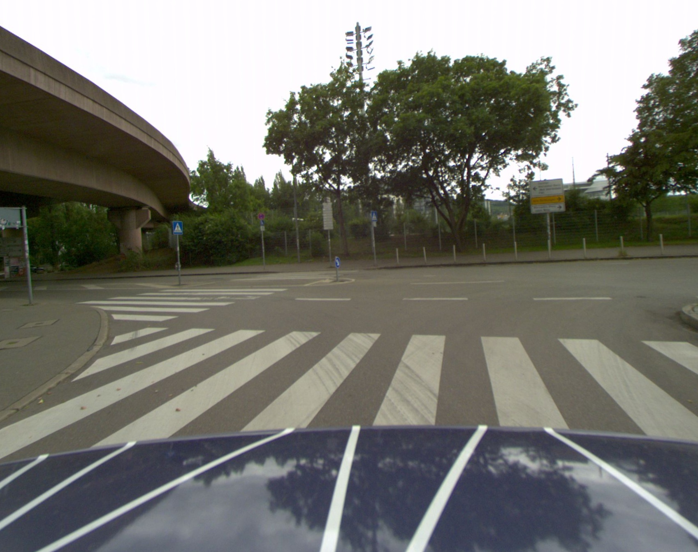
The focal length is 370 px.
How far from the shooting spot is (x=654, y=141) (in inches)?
792

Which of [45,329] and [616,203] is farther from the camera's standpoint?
[616,203]

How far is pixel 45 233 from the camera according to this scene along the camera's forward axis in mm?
64782

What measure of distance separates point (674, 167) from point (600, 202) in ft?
19.1

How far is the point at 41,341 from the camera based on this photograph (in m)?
7.06

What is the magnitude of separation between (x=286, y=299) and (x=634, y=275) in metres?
11.7

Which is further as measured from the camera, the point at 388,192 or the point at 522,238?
the point at 388,192

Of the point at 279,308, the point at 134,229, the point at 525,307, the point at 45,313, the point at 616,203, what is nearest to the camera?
the point at 525,307

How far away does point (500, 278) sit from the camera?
13825 mm

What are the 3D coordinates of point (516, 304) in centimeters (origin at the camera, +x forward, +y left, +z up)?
(862, -386, -64)

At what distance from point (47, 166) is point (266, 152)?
1130cm

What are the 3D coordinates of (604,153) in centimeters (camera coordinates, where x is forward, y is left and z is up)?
(2877, -2057, 983)

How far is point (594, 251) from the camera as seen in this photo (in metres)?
20.5

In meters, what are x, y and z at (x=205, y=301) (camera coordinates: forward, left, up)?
(12.12, 4.52, -0.75)

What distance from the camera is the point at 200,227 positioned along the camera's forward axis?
111 feet

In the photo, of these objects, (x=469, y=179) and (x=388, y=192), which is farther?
(x=388, y=192)

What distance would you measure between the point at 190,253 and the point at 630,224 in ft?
115

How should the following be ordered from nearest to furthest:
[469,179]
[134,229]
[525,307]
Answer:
1. [525,307]
2. [469,179]
3. [134,229]

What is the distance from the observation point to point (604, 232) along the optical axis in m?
25.0

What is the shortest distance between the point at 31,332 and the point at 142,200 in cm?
3116

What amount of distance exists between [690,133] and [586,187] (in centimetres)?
1033

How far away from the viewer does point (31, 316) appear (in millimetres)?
10174

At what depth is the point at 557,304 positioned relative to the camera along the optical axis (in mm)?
8475
